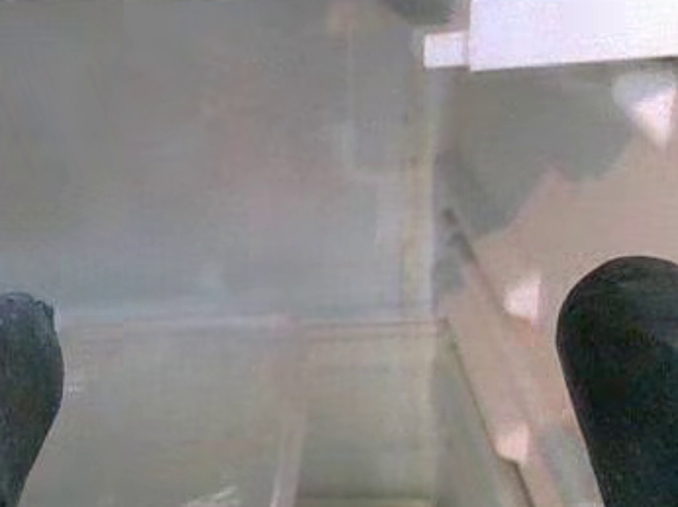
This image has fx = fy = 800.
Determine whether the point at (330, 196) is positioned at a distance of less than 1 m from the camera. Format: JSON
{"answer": true}
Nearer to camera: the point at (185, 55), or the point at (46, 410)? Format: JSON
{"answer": "point at (46, 410)"}
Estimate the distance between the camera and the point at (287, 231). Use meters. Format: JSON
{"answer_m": 0.432}
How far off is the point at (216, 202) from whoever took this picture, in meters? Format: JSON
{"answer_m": 0.427}
